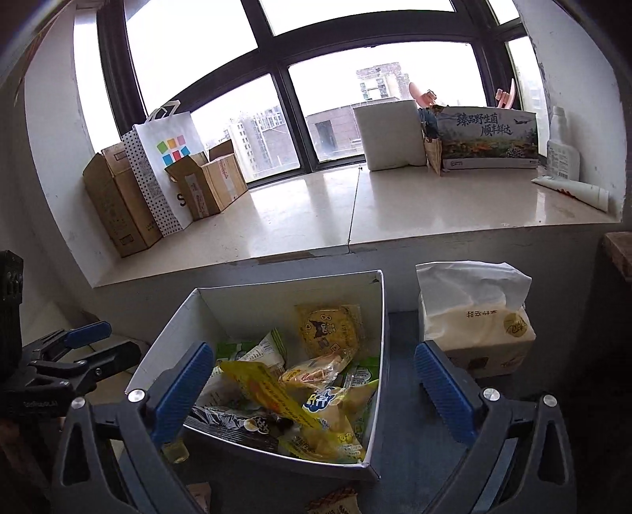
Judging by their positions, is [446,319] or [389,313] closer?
[446,319]

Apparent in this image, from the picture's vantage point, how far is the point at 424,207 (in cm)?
34.9

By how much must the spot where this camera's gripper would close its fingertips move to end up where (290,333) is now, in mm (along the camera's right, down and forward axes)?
(-32, 51, 220)

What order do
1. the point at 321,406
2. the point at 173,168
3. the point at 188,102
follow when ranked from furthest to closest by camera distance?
the point at 188,102
the point at 173,168
the point at 321,406

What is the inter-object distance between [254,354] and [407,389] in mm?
199

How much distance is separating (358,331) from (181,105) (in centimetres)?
104.2

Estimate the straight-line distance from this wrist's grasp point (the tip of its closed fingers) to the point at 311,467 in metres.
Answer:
0.110

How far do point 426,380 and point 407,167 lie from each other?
0.601 metres

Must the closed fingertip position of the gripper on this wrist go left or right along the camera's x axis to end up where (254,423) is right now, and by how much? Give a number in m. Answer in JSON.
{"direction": "left", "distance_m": 0.056}

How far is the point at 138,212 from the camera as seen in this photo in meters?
0.636

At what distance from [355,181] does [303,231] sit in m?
0.256

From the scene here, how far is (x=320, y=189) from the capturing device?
0.574 meters

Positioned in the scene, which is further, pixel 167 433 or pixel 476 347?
pixel 476 347

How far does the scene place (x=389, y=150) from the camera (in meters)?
0.545

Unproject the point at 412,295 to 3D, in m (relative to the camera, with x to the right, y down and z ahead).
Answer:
(0.150, 0.032, 0.338)

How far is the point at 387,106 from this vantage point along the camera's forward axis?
47.2cm

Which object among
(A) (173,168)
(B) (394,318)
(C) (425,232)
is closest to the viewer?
(C) (425,232)

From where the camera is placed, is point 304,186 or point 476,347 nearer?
point 476,347

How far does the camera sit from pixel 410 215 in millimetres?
336

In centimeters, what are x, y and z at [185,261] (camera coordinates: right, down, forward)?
(-25.9, -2.5, 45.4)

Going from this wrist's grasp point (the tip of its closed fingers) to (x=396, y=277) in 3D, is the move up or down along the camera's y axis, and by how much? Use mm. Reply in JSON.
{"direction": "up", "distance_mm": 31}

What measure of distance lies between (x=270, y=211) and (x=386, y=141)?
34.4 centimetres

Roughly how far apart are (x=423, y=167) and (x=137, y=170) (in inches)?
33.46

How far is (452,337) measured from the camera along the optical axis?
0.211m

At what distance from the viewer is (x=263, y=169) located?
2.831 ft

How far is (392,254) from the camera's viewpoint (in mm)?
308

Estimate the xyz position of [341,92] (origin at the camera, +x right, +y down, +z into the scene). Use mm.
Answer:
(101, -599, 638)
